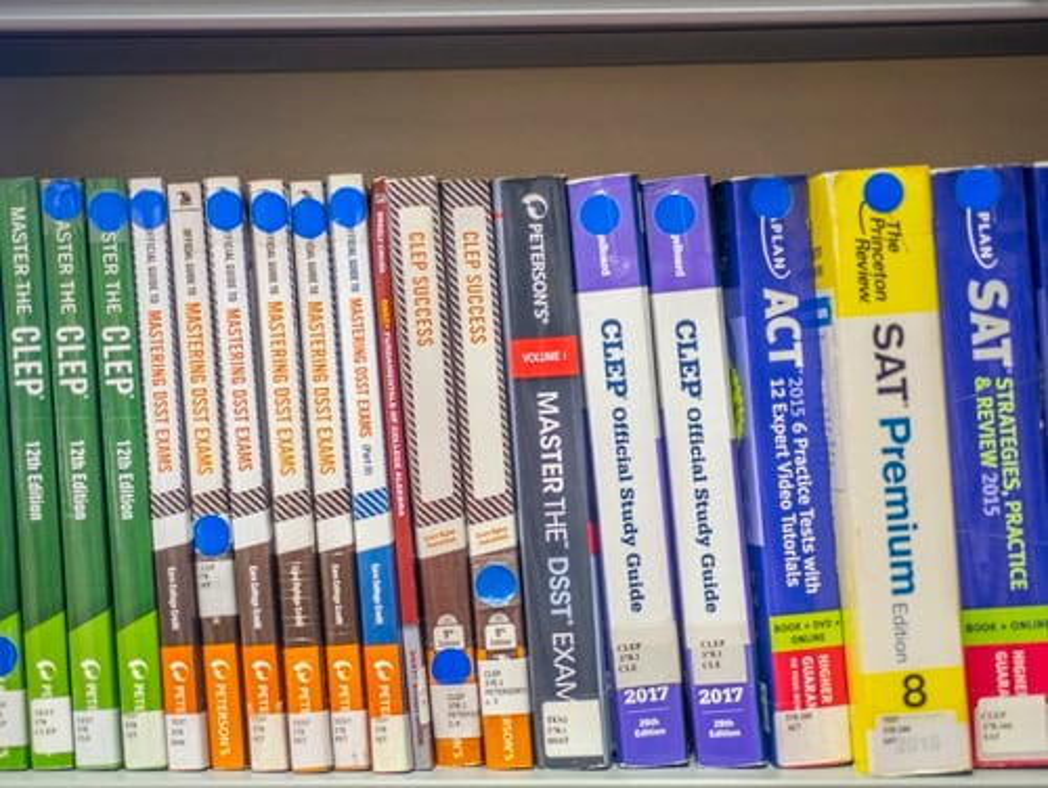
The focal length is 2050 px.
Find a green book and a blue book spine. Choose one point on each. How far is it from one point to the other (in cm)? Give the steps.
Green book: pixel (82, 476), depth ≈ 95.8 cm
Blue book spine: pixel (627, 472), depth ≈ 94.6 cm
Difference in the image plane ≈ 25.4 cm
Depth difference = 95.8 - 94.6 = 1.2 cm
Straight-line distance = √(difference in the image plane² + depth difference²) = √(25.4² + 1.2²) = 25.4 cm
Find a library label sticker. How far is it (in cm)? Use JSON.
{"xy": [919, 742], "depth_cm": 93.3}
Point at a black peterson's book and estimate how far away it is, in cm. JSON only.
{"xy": [552, 474], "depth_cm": 94.8}
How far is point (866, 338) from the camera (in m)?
0.931
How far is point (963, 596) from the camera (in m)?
0.943
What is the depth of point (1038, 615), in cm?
94.2
